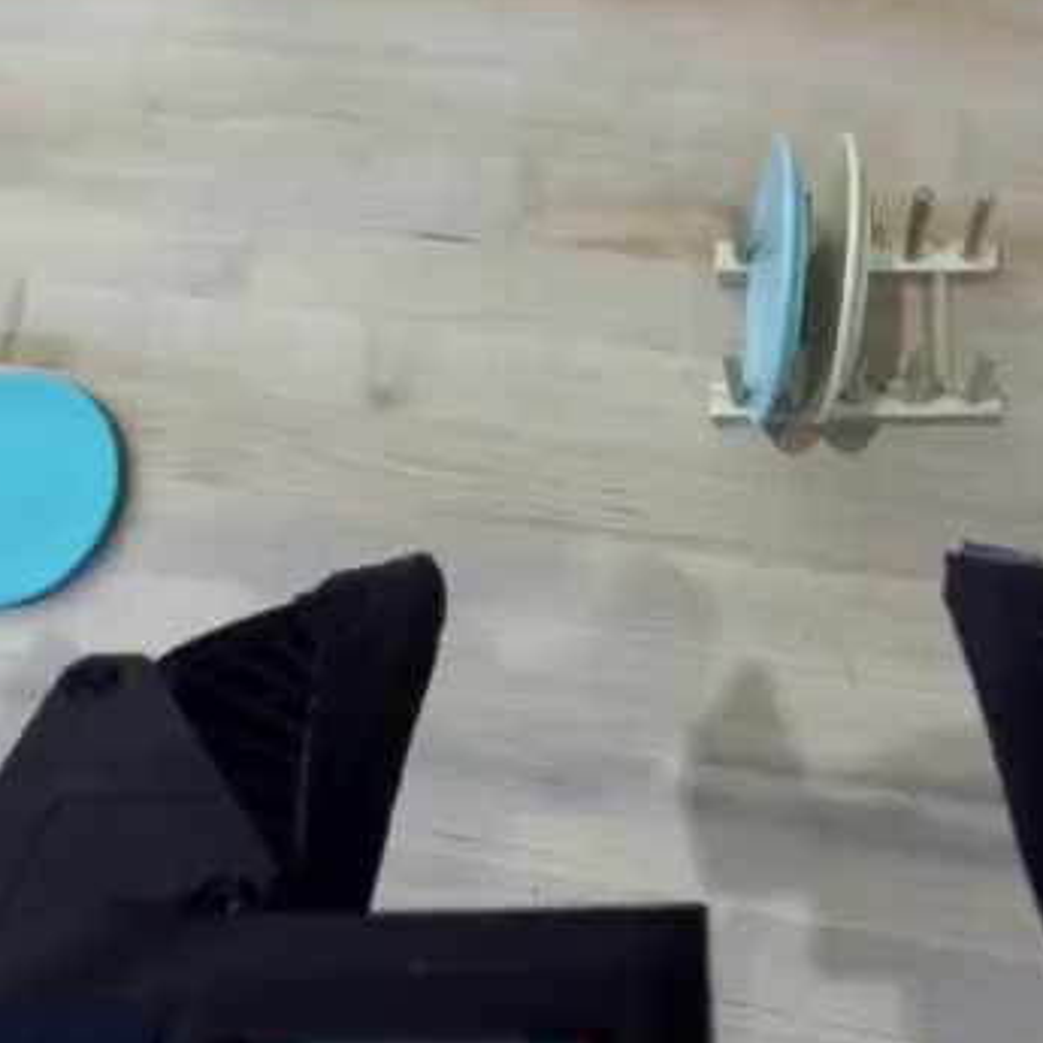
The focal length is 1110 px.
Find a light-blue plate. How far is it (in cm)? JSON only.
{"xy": [4, 494], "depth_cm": 52.8}
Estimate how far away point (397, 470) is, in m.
0.515
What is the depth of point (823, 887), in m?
0.454
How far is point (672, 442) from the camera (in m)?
0.504
